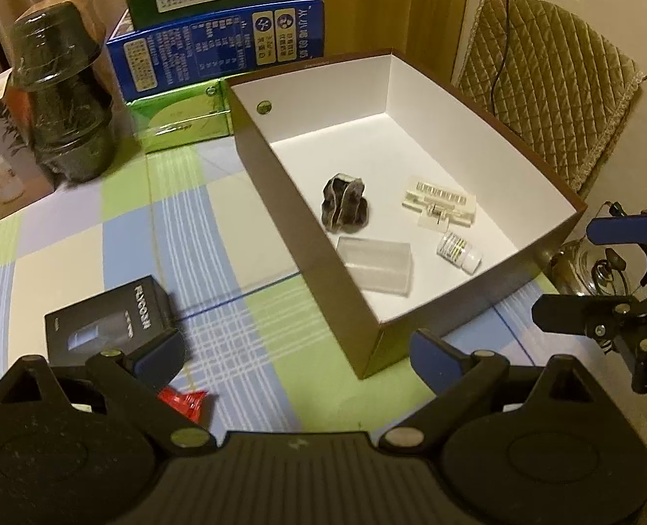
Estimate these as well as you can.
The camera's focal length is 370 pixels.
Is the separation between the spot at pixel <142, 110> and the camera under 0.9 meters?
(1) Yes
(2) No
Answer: 1
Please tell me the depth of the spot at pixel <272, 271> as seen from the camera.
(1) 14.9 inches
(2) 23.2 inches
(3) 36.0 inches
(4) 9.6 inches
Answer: 1
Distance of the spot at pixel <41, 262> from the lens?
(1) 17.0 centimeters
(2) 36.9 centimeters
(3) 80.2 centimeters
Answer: 2
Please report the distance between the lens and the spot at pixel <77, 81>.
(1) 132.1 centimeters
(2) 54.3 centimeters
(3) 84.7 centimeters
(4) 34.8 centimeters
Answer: 4
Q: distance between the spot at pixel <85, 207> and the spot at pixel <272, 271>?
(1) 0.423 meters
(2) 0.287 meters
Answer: 2
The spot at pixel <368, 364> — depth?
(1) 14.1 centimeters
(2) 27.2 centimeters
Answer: 2
